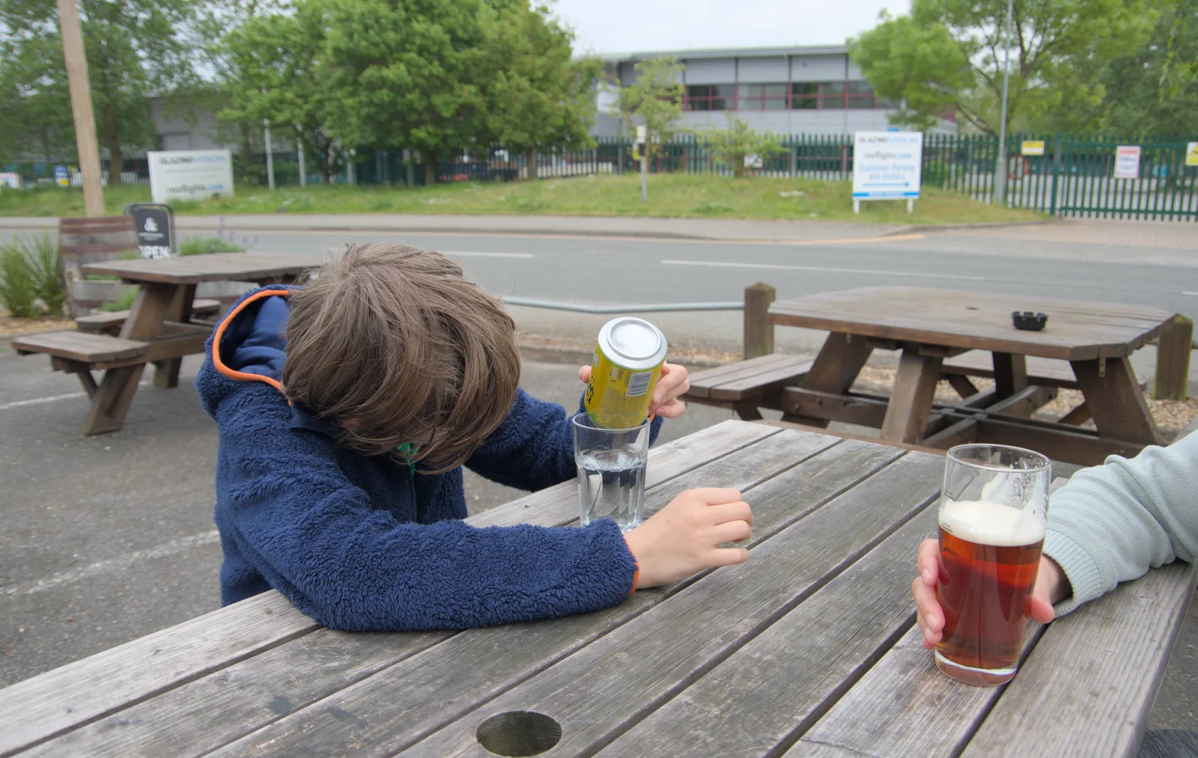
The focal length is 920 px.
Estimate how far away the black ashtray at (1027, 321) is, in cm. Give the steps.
Edges: (1011, 318), (1047, 321)
Physical span ≈ 13.4 cm
Apparent span = √((1047 - 1011)² + (321 - 318)²) = 36 px
Depth = focal length · physical span / apparent span = 920 · 13.4 / 36 = 342.4 cm
